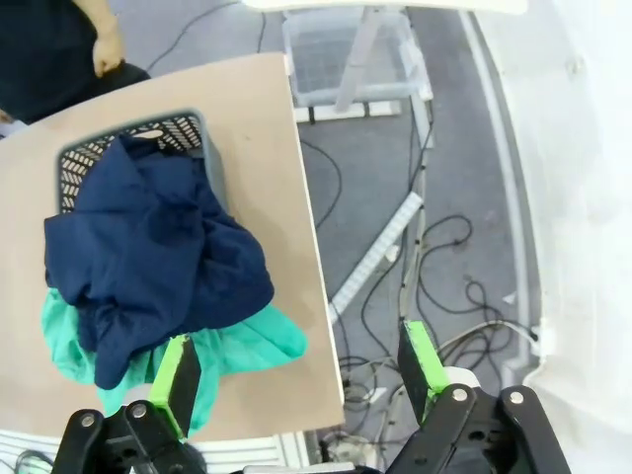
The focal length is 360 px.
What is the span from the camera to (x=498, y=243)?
1.43 meters

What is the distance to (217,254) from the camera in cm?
32.5

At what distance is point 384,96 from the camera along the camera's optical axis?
135.1 centimetres

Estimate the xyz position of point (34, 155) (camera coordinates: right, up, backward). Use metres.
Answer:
(-0.512, 0.165, -0.496)

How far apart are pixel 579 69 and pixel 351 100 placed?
858 millimetres

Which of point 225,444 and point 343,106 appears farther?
point 343,106

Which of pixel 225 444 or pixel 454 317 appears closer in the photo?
pixel 225 444

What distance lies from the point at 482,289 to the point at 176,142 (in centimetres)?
136.3

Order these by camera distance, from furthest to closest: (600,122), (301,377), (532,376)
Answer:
(532,376) → (600,122) → (301,377)

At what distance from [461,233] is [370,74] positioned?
2.565 ft

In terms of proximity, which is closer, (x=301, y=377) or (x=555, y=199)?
(x=301, y=377)

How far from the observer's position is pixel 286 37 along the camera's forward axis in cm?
127.8

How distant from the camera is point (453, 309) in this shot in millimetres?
1416

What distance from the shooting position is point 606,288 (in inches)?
37.19

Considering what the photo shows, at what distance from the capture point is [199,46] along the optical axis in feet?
4.60

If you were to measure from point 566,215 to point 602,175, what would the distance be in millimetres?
262

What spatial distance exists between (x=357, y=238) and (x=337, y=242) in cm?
8.4

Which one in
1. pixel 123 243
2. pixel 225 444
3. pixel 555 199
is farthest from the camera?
pixel 555 199

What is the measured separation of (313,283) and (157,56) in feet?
4.83

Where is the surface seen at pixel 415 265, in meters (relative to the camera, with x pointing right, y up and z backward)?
(0.402, -0.077, -1.417)

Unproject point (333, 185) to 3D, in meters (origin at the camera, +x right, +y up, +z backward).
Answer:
(0.070, 0.242, -1.416)

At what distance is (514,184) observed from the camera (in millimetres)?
1418

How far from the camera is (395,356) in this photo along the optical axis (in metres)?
1.40
